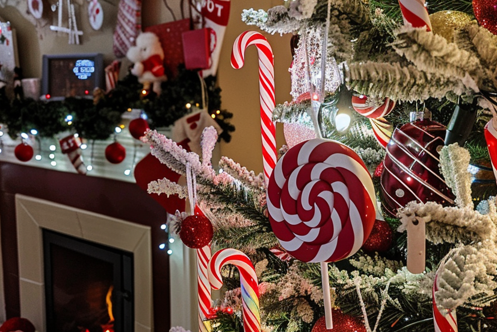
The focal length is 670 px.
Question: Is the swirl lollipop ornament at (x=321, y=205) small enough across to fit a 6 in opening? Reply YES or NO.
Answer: YES

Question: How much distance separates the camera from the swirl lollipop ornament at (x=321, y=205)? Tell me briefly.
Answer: It's about 23.1 in away.

